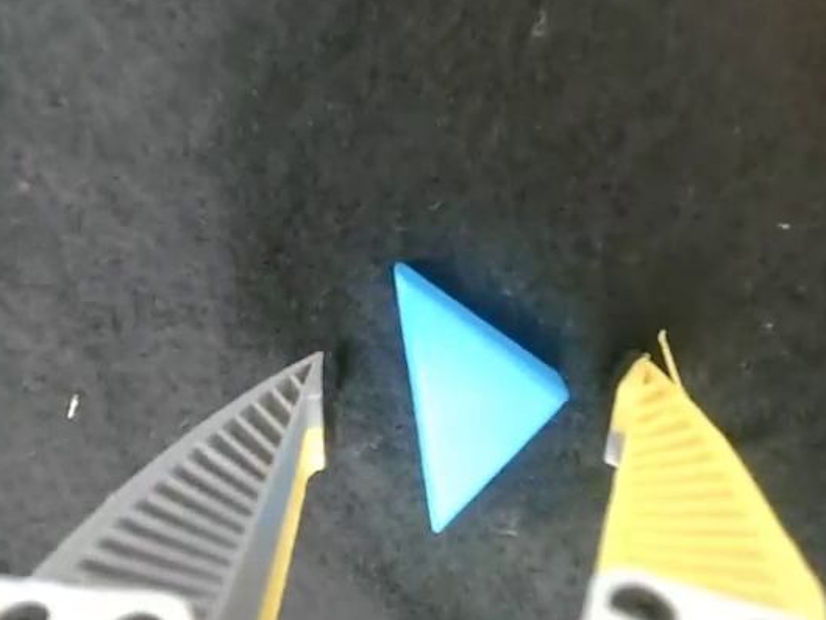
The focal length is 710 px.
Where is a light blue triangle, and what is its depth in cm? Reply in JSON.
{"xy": [472, 399], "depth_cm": 11.3}
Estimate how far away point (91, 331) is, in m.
0.119
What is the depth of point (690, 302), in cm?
11.2
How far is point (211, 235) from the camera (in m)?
0.112
